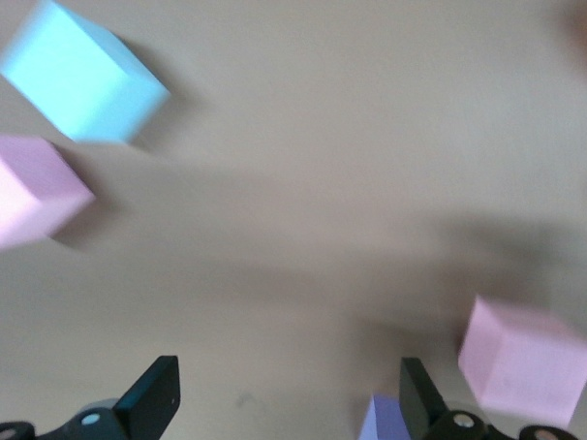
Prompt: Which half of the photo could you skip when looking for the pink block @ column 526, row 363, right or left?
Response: left

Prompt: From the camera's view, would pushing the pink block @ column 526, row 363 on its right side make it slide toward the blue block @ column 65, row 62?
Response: yes

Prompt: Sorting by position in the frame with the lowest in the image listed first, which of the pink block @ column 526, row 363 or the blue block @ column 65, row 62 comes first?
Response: the pink block

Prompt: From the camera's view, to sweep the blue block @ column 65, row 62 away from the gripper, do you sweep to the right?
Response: no

